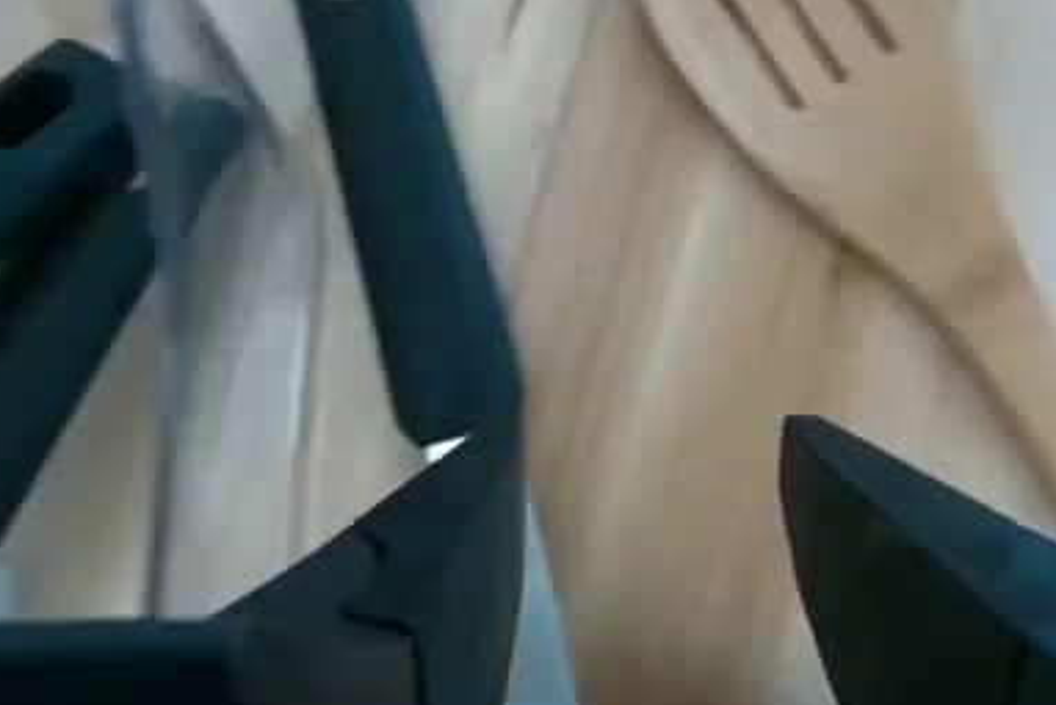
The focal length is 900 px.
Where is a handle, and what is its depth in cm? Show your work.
Position in the image: (418, 239)
Opposite edges: (338, 166), (448, 139)
Apparent span = sqrt((448 - 338)^2 + (166 - 139)^2) = 113 px
Physical span ≈ 2.3 cm
Distance from the camera = focal length * physical span / apparent span = 900 * 2.3 / 113 = 18.3 cm
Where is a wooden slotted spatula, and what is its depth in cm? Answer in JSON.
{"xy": [792, 15], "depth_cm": 19.5}
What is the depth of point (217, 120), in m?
0.184
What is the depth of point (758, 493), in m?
0.192
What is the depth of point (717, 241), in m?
0.196
